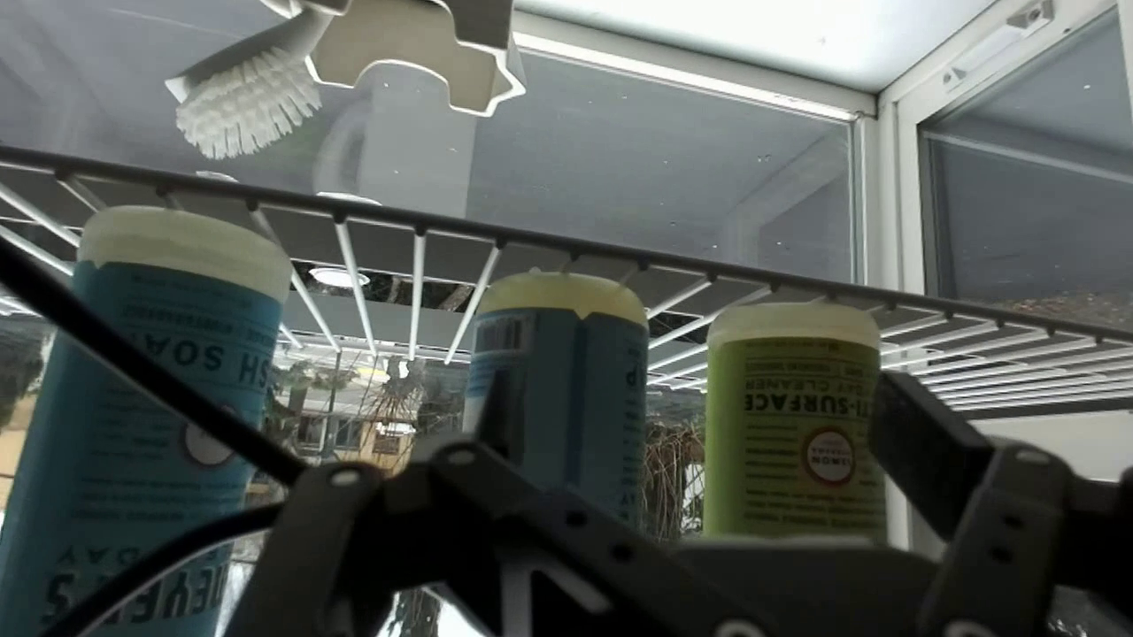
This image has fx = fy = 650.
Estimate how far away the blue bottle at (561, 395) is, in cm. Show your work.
True size ≈ 6.4 cm
Edge pixels: (466, 389), (645, 401)
Size in the image = sqrt((645 - 466)^2 + (401 - 389)^2) = 179 px
Depth = focal length * true size / size in the image = 650 * 6.4 / 179 = 23.2 cm
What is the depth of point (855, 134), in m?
0.68
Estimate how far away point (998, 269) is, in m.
0.56
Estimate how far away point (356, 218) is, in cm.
20.7
